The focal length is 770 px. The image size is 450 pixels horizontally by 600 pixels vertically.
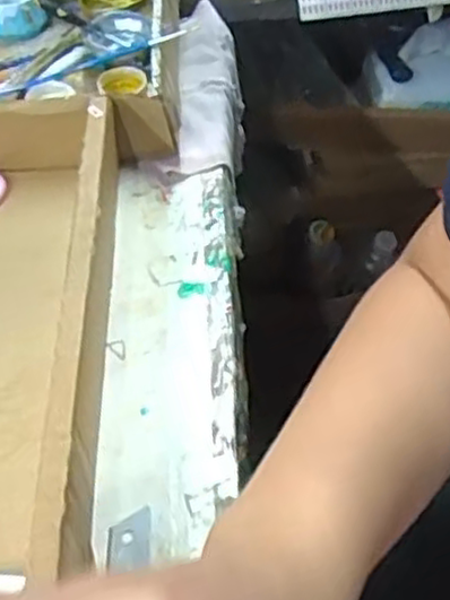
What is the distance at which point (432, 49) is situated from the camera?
84.0 cm

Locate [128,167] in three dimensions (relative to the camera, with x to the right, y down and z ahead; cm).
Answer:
(-6.1, -8.5, 49.2)

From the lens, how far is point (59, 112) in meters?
0.460

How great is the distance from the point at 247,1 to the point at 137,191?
9.69 inches

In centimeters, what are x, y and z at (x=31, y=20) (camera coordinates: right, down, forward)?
(-14.3, -20.7, 56.5)

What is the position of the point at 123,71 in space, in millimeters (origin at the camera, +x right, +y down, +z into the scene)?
(-69, -156, 521)

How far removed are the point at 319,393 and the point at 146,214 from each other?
7.56 inches

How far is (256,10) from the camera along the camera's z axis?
0.640 meters

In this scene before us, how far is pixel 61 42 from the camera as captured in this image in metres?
0.552

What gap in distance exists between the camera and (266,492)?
0.269 m

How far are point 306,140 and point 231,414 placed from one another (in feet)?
1.757

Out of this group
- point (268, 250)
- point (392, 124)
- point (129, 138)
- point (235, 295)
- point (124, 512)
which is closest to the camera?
point (124, 512)

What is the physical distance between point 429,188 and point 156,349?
61.2cm

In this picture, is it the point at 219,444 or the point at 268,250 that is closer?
the point at 219,444

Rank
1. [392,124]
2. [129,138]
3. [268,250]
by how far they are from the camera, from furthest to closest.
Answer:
[268,250] > [392,124] > [129,138]

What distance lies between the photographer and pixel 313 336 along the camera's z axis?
40.99 inches

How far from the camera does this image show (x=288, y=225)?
953 mm

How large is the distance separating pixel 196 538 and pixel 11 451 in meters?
0.094

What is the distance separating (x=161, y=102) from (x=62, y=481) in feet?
0.786

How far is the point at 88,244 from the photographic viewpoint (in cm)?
38.5

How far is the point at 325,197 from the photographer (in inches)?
36.65

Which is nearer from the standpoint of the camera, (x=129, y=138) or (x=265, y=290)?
(x=129, y=138)

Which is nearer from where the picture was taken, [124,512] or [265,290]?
[124,512]
